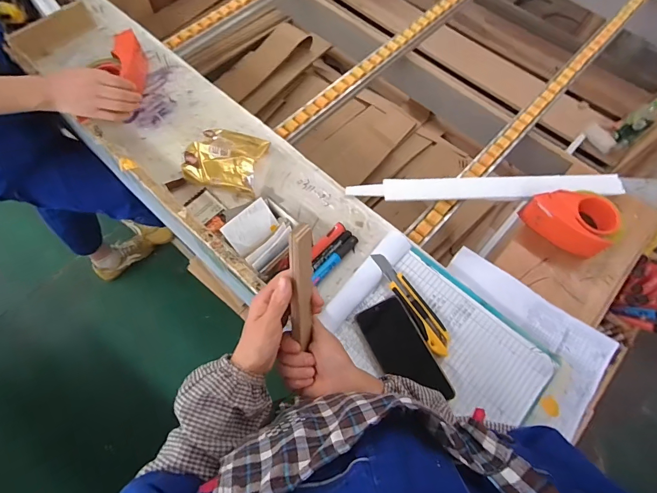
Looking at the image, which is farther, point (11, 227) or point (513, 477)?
point (11, 227)

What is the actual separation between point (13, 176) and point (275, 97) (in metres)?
0.953

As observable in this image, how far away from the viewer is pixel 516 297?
2.141ft

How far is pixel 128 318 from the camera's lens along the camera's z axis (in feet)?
4.750

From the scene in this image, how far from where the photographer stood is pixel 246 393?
391mm

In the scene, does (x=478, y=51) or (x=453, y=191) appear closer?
(x=453, y=191)

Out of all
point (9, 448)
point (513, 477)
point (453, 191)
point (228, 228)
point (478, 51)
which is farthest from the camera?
point (478, 51)

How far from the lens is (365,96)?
1.544 m

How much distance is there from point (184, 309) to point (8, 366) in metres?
0.656

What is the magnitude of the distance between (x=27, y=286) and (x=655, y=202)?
6.887 feet

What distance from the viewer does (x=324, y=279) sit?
60.5 centimetres

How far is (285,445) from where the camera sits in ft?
0.978

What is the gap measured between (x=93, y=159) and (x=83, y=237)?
2.098 ft

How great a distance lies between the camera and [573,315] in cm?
64.1

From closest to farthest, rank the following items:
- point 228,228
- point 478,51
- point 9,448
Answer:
point 228,228
point 9,448
point 478,51

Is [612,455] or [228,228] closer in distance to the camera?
[228,228]

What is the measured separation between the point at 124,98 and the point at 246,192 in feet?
0.880

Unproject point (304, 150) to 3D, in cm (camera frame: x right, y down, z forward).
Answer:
(-9.6, -38.2, 150.4)

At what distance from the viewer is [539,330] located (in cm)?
62.6

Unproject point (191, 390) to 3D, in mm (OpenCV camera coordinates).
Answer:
(-140, 148, 385)

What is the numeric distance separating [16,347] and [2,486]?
471 mm

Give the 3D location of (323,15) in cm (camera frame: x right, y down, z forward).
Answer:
(-1.3, -64.1, 104.2)

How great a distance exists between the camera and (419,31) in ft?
2.970
